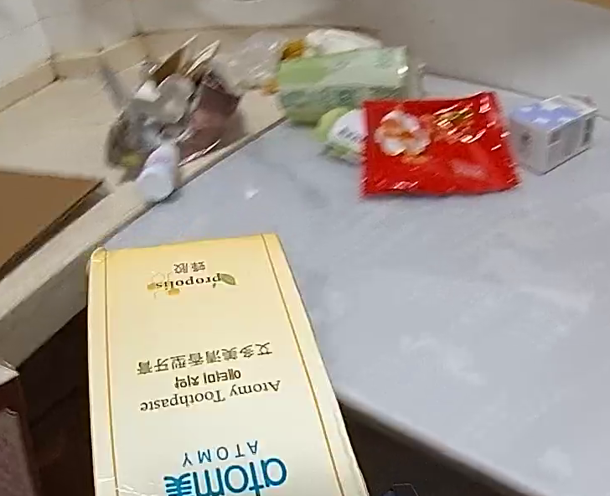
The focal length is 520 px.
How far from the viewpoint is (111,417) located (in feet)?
0.282

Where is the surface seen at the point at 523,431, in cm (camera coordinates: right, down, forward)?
(8.8, 6.7, 18.4)

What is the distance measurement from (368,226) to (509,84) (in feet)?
0.949

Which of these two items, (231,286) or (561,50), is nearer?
(231,286)

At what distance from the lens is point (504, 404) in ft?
0.638

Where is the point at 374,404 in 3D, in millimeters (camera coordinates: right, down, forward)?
(28, 61, 201)

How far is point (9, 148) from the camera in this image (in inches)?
20.22

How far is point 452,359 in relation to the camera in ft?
0.708

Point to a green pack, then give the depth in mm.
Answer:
(344,75), 377 mm

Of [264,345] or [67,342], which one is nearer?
[264,345]

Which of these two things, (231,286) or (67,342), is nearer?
(231,286)

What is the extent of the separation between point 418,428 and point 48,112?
612 millimetres

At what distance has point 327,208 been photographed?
0.318m

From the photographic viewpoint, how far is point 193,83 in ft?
1.329

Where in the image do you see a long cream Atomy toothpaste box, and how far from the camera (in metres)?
(230, 467), 0.081 metres

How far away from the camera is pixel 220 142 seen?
0.410m

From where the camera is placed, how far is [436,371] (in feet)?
0.693

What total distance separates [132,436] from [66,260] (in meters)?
0.250

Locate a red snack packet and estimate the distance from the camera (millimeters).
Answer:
[436, 142], 331 millimeters

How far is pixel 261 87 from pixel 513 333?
373 mm

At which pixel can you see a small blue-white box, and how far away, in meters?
[554,131], 0.329 meters
